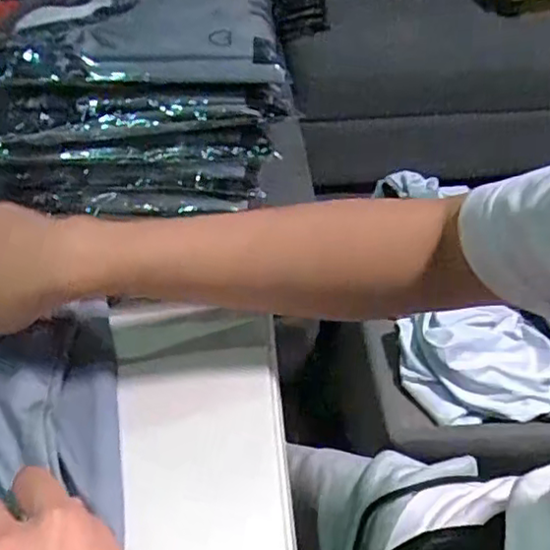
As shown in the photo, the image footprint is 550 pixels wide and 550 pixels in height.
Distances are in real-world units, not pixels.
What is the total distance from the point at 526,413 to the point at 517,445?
0.171 feet

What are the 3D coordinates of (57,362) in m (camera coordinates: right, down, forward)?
(-0.142, 0.057, 0.408)

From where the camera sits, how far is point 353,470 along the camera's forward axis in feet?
1.854

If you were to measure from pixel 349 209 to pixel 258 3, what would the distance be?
20.6 centimetres

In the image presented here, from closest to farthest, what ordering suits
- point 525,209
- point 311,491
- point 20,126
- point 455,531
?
point 525,209 → point 20,126 → point 455,531 → point 311,491

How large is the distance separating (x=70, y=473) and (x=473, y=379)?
730 mm

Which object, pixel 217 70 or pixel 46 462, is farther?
pixel 217 70

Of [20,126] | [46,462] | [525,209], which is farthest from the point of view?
[20,126]

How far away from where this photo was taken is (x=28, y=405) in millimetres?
387

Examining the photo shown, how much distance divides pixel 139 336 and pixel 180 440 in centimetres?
9.5

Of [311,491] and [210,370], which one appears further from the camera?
[311,491]

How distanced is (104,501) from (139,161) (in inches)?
8.41

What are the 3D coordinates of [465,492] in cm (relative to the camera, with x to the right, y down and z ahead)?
(15.9, 18.1, 53.5)

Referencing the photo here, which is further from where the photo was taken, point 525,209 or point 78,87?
point 78,87

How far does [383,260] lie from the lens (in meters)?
0.398

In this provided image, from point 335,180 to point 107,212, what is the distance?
169.8 centimetres

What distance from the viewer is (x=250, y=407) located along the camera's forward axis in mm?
412

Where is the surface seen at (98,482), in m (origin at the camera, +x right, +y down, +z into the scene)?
(-0.101, 0.119, 0.361)

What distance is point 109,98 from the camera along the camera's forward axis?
402 mm

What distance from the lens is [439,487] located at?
54.5 centimetres

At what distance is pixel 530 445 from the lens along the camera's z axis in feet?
2.948

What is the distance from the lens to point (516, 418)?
0.928 m

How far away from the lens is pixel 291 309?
16.15 inches
